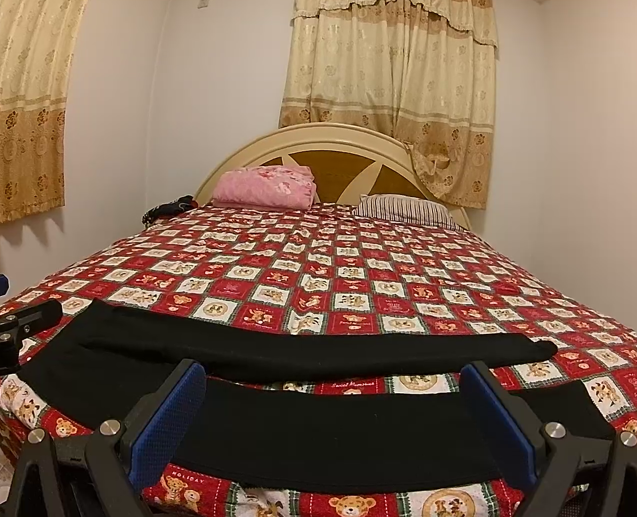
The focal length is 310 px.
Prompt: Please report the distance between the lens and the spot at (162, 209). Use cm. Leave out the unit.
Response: 178.6

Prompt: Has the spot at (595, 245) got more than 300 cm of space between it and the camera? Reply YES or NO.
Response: NO

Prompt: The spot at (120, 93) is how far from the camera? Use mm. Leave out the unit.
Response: 1562

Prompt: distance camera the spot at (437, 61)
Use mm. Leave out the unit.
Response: 1697

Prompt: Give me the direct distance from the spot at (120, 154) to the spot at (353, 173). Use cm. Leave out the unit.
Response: 163.2

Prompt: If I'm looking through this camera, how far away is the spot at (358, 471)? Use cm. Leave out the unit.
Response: 21.6

